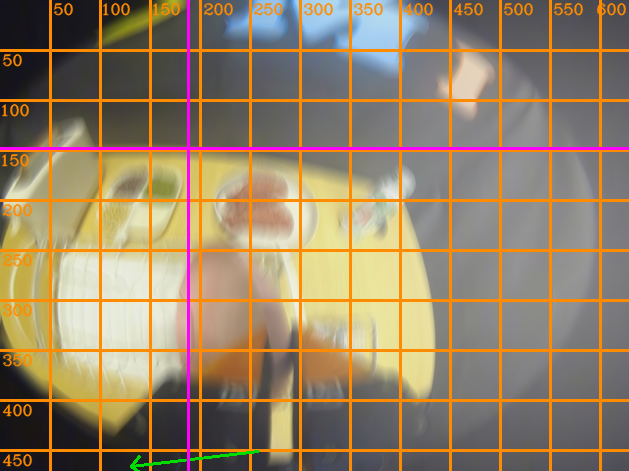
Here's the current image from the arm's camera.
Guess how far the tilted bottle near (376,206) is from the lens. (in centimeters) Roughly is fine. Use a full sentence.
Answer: The photo places the tilted bottle near (376,206) at a depth of 37 centimeters.
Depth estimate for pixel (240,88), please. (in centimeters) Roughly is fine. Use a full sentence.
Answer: From the viewpoint of this photo, pixel (240,88) is 31 centimeters away.
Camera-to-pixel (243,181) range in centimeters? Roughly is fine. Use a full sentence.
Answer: Measured from the camera, pixel (243,181) is 41 centimeters away.
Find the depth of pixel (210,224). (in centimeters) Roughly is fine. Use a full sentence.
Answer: Along the camera's viewing axis, pixel (210,224) is 35 centimeters out.
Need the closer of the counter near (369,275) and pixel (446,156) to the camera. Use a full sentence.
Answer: In this photo, of the counter near (369,275) and pixel (446,156), the one closer to the camera is the counter near (369,275).
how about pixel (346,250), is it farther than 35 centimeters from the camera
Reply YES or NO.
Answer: YES
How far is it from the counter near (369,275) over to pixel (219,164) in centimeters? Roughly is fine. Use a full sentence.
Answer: A straight line from the counter near (369,275) to pixel (219,164) would be 44 centimeters long.
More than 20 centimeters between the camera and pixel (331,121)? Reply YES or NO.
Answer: YES
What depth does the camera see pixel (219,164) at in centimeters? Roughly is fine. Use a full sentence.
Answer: Judging by eye, pixel (219,164) is 44 centimeters from the camera.
